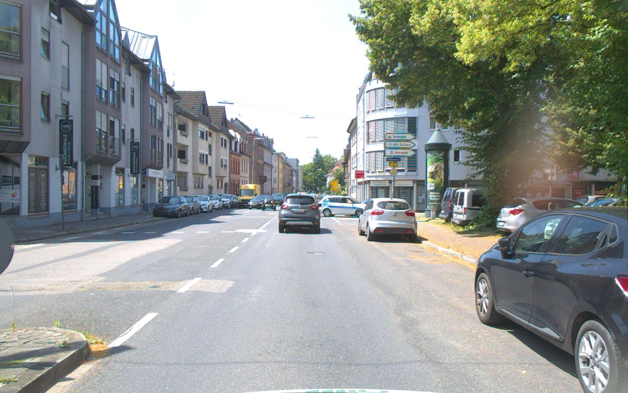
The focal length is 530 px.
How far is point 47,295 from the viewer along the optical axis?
8.06 meters

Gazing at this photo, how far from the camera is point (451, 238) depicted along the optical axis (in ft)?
60.1

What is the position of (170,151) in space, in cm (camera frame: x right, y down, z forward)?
(-1458, -390, 5170)

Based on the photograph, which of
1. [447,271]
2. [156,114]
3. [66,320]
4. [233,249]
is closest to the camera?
[66,320]

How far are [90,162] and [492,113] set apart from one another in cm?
2200

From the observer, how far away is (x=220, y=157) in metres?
72.4

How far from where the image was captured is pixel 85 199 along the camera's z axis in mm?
29403

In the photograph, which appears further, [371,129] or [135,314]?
[371,129]

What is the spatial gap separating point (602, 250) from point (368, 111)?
47.3 metres

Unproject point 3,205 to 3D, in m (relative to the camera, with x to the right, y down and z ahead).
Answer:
(-13.34, 0.49, 22.31)

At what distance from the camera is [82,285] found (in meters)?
8.94

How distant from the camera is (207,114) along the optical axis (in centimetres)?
6474

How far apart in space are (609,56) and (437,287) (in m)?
6.47

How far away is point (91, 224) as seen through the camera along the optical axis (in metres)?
27.4

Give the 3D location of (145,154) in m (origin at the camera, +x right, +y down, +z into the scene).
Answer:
(-13.54, -2.91, 41.21)

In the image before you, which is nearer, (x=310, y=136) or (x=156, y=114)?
(x=156, y=114)

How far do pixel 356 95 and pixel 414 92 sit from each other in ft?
142

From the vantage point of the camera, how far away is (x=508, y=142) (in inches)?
783

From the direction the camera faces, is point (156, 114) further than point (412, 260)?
Yes

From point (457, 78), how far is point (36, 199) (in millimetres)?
19014

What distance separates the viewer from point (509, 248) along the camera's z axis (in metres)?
5.89

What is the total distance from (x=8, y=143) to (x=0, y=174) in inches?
81.6

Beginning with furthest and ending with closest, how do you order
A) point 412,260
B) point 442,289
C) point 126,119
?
point 126,119, point 412,260, point 442,289
